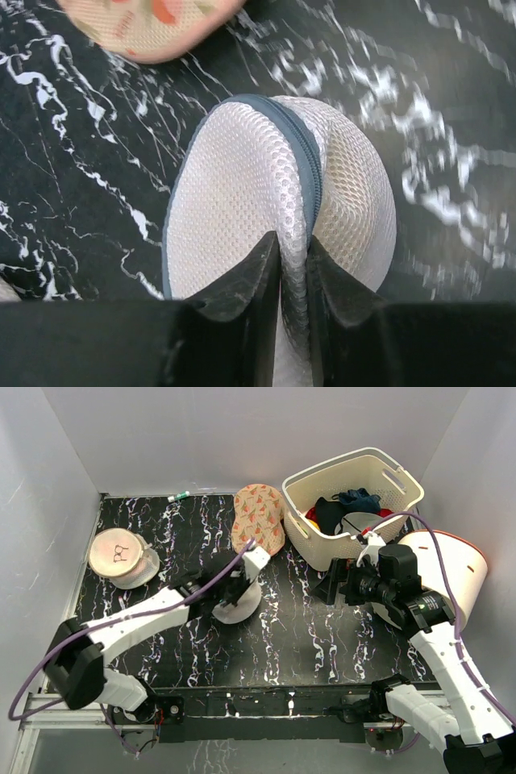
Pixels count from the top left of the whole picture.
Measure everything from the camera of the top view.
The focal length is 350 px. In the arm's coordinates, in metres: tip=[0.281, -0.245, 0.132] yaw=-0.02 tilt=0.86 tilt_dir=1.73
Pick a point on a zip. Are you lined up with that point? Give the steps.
Zip: pixel (310, 171)
Spot straight below the gripper: (327, 215)
Error right in the image ≈ 0.010 m (measured in the arm's xy plane; from this camera angle, the point appears left of the landing spot)
Error up in the image ≈ 0.029 m
Image right, in the arm's axes = (cos(yaw), sin(yaw)) = (cos(-0.02), sin(-0.02)) = (1.000, -0.020)
Image up, in the arm's axes = (-sin(yaw), cos(yaw)) = (0.020, 1.000)
Move = error right × image right + error up × image up = 0.010 × (1.000, -0.020) + 0.029 × (0.020, 1.000) = (0.011, 0.029) m
Goal = tip + move = (0.281, -0.245) + (0.011, 0.029) = (0.292, -0.216) m
Length of the move = √(0.011² + 0.029²) = 0.031 m
Lined up (within 0.02 m)? 0.031 ≥ 0.02, so no
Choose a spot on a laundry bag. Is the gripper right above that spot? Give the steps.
Laundry bag: pixel (243, 186)
Spot straight below the gripper: (327, 215)
Error right in the image ≈ -0.026 m
Error up in the image ≈ 0.023 m
Image right, in the arm's axes = (cos(yaw), sin(yaw)) = (cos(-0.02), sin(-0.02)) = (1.000, -0.020)
Image up, in the arm's axes = (-sin(yaw), cos(yaw)) = (0.020, 1.000)
Move = error right × image right + error up × image up = -0.026 × (1.000, -0.020) + 0.023 × (0.020, 1.000) = (-0.026, 0.024) m
Goal = tip + move = (0.281, -0.245) + (-0.026, 0.024) = (0.255, -0.221) m
Length of the move = √((-0.026)² + 0.024²) = 0.035 m
Lined up (within 0.02 m)? 0.035 ≥ 0.02, so no
